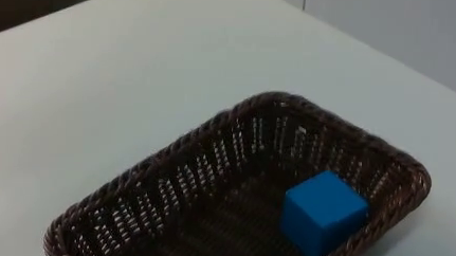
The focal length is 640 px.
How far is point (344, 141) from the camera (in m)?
0.591
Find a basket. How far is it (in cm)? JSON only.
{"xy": [176, 249], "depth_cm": 56.7}
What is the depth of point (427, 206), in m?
0.615
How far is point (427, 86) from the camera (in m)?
0.751
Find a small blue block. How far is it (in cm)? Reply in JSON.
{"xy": [324, 212], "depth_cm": 51.9}
